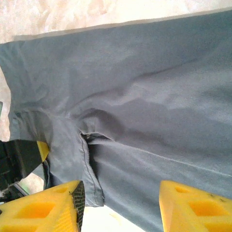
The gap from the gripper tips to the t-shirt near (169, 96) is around 12 cm.
